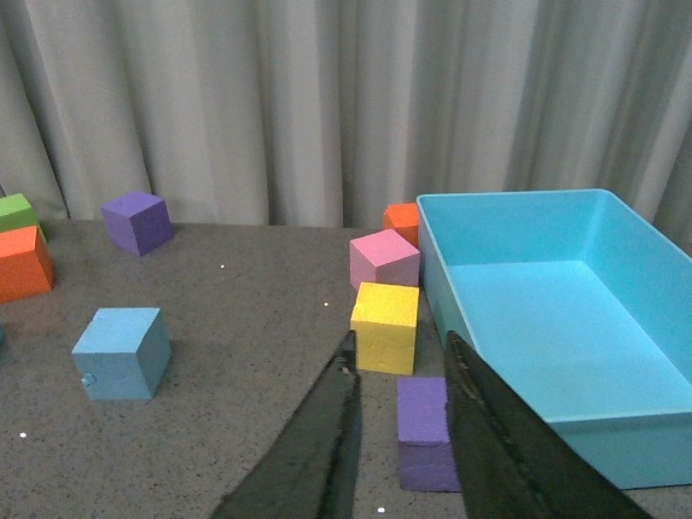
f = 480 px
**Is the nicked block at (x=121, y=355) too wide to fit between gripper fingers opened all the way to 0.19 m?
Options: No | Yes**
No

**Measured from the camera's view, what's the offset of the nicked block at (x=121, y=355) from the yellow cube at (x=383, y=320) in left/right, up/down and forward/back?
Options: left 0.22 m, up 0.02 m and back 0.03 m | right 0.22 m, down 0.02 m and back 0.03 m | right 0.22 m, up 0.02 m and back 0.03 m | left 0.22 m, down 0.02 m and back 0.03 m**
left 0.22 m, down 0.02 m and back 0.03 m

**Would moving the turquoise bin at (x=600, y=322) left or right bring it to the horizontal centre of the image?
Options: left | right**
left

**Would the yellow cube at (x=383, y=320) turn out too wide for fingers spreading to 0.04 m?
Options: Yes | No**
Yes

